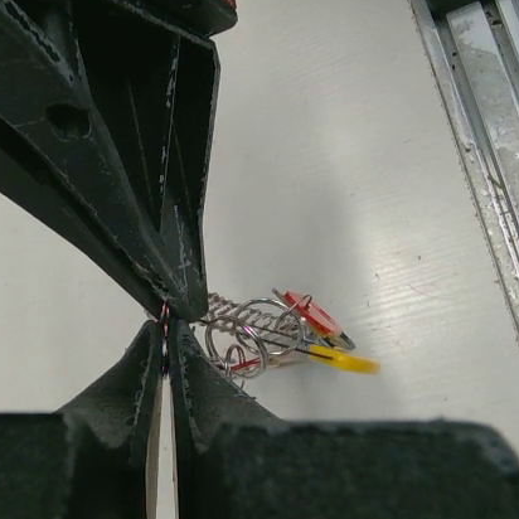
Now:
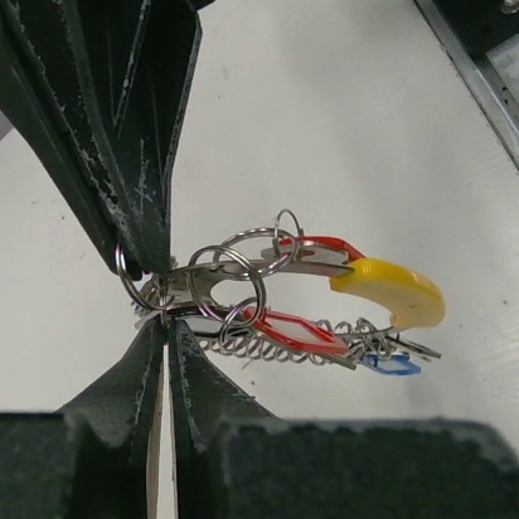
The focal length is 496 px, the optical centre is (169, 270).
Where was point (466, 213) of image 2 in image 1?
[401, 169]
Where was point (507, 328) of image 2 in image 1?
[416, 281]
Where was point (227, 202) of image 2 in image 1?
hidden
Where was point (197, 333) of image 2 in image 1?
moved
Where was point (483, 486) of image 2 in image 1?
on the gripper
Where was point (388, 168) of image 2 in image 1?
[335, 111]
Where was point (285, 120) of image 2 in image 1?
[238, 41]
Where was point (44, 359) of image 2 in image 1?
out of view
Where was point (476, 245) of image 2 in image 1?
[404, 200]
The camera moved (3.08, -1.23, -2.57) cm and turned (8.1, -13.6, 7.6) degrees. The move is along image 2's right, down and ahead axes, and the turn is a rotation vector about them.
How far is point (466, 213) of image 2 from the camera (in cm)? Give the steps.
Match in image 1: (401, 169)
Lens distortion: small
With the camera's turn undone = (401, 169) rotated by (-8.1, 13.6, -7.6) degrees = (543, 189)
Parallax in x = 543 − 466 = 77 px
Pixels from centre = 543 − 169 = 374 px
Depth = (focal length × move right − pixels from centre × move ahead) ÷ parallax = (496 × 3.08 − 374 × (-2.57)) ÷ 77 = (1527.68 − (-961.18)) ÷ 77 = 2488.86 ÷ 77 = 32.3 cm
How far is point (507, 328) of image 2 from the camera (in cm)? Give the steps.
Match in image 1: (416, 281)
Lens distortion: small
With the camera's turn undone = (416, 281) rotated by (-8.1, 13.6, -7.6) degrees = (594, 312)
Parallax in x = 594 − 507 = 87 px
Pixels from centre = 594 − 169 = 425 px
Depth = (focal length × move right − pixels from centre × move ahead) ÷ parallax = (496 × 3.08 − 425 × (-2.57)) ÷ 87 = (1527.68 − (-1092.25)) ÷ 87 = 2619.93 ÷ 87 = 30.1 cm
